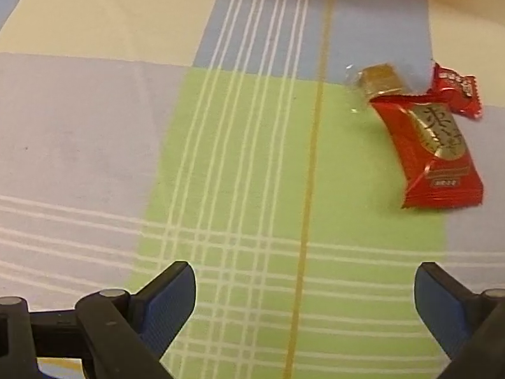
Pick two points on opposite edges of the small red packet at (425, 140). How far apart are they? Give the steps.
Physical span ≈ 6.1 cm
Edges: (411, 95), (446, 208)
Span in pixels = √((446 − 411)² + (208 − 95)²) = 118 px
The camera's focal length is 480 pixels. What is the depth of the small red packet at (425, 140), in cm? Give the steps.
Distance = focal length × physical span ÷ span in pixels = 480 × 6.1 ÷ 118 = 24.8 cm
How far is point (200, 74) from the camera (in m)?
0.271
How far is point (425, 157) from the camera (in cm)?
22.8
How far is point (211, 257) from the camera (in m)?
0.217
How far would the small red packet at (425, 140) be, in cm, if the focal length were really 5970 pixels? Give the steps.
Distance = focal length × physical span ÷ span in pixels = 5970 × 6.1 ÷ 118 = 308.6 cm
